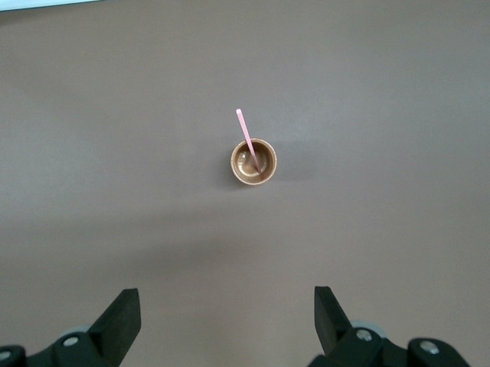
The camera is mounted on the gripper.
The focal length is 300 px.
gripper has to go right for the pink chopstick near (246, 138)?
Yes.
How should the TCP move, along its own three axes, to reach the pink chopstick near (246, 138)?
1.4 centimetres to the right, 9.9 centimetres up, 36.1 centimetres forward.
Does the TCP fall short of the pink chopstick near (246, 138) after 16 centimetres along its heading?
Yes.
